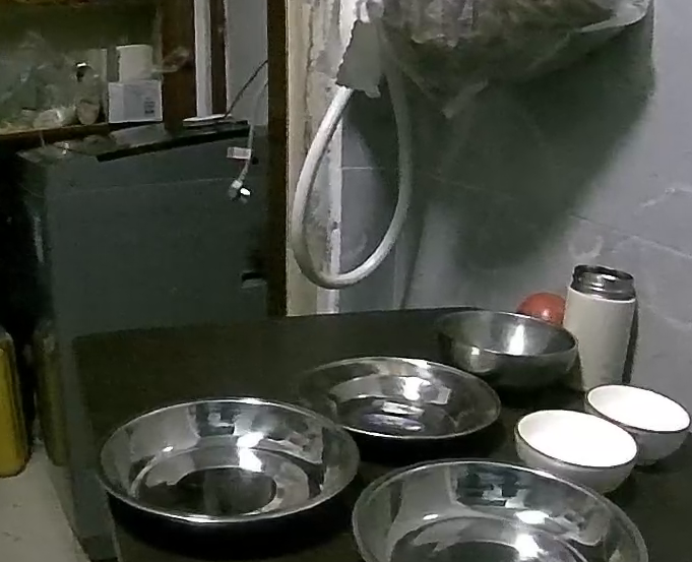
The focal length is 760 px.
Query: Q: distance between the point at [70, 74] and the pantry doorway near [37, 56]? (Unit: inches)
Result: They're about 4.6 inches apart.
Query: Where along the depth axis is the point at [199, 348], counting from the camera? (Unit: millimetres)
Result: 729 millimetres, roughly.
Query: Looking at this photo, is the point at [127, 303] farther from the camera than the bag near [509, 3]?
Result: Yes.
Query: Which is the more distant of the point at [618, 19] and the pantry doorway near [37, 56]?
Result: That's the pantry doorway near [37, 56].
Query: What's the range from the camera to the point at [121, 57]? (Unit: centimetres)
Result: I'd say 213.0 centimetres.
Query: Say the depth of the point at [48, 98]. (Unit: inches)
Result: It's 82.2 inches away.
